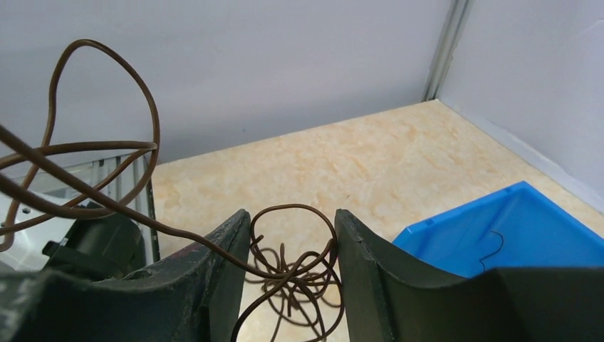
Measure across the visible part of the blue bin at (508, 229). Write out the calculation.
Actual size ≈ 22.5 cm
Edge pixels: (396, 238), (580, 222)
Size in pixels = √((580 − 396)² + (238 − 222)²) = 185 px
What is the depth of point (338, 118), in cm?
77.3
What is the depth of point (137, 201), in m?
0.523
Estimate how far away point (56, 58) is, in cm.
46.8
